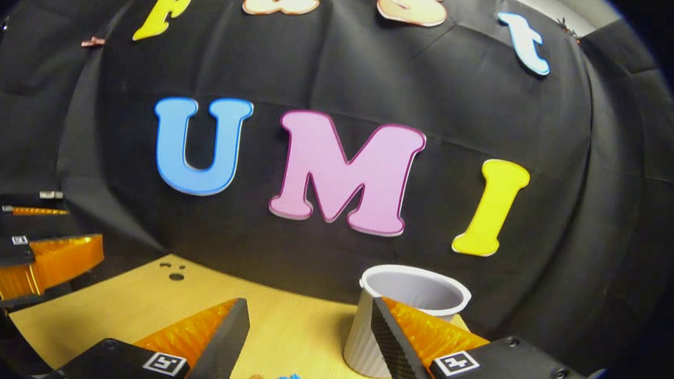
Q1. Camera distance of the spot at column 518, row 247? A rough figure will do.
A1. ~59 centimeters

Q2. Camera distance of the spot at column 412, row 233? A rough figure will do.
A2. ~64 centimeters

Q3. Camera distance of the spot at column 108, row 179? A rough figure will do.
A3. ~70 centimeters

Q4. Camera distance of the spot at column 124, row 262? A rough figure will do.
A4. ~68 centimeters

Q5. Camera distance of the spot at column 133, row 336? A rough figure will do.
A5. ~33 centimeters

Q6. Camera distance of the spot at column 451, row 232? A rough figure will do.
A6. ~62 centimeters

